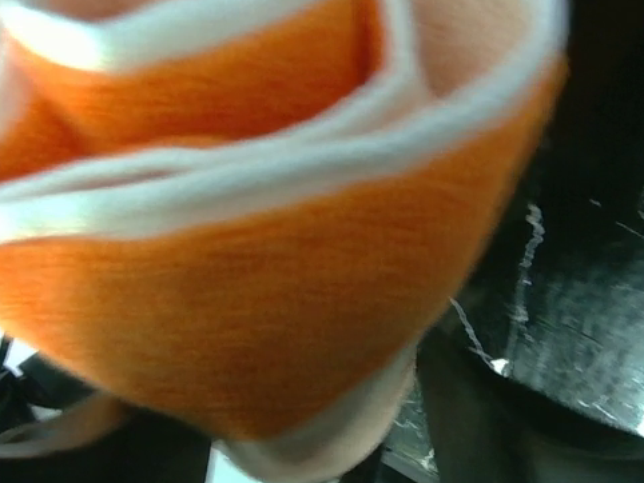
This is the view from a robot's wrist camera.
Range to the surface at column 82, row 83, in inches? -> 2.4in, roughly.
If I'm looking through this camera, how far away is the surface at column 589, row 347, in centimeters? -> Around 13.2cm.
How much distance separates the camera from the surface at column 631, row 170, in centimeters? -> 10.2cm or so.
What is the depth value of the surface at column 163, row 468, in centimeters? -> Close to 8.6cm.
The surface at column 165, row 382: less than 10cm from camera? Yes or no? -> yes
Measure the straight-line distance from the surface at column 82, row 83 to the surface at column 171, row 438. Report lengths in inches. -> Just about 2.3in.
